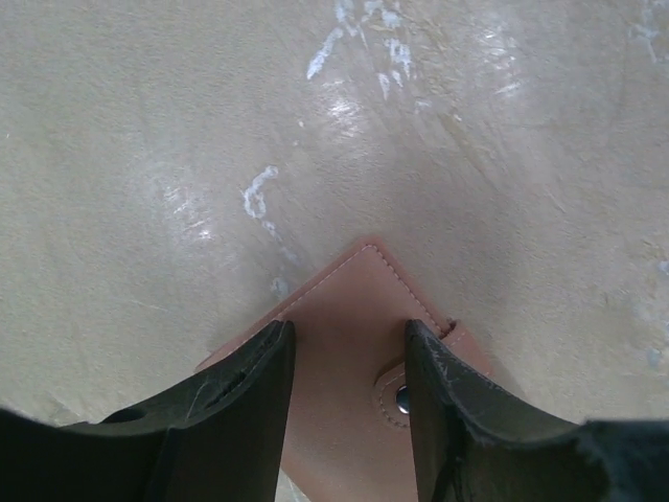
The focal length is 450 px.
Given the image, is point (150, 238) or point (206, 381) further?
point (150, 238)

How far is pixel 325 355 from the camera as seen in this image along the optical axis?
0.513 ft

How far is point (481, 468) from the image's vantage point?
51 mm

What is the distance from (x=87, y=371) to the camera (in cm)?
17.4

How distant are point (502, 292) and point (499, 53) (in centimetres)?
7.9

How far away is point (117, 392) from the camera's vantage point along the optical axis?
0.175m

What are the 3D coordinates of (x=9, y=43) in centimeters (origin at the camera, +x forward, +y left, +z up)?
(15.3, 10.4, 6.7)

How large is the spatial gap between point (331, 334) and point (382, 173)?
5.7cm

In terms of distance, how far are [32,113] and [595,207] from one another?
0.628 ft

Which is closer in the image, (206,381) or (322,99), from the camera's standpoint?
(206,381)

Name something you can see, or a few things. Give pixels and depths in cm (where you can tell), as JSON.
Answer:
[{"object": "small pale snap", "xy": [400, 397]}, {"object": "card holder", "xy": [360, 298], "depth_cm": 15.2}, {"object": "table", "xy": [90, 157], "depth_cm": 15.8}]

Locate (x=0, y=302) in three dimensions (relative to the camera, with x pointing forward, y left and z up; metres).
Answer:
(0.171, 0.120, -0.019)

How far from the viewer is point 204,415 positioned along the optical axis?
2.85 inches

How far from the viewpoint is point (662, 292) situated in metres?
0.149

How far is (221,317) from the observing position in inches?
6.49

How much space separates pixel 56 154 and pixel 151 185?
0.033m

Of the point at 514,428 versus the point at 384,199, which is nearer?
the point at 514,428

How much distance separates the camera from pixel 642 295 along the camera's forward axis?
0.150 meters
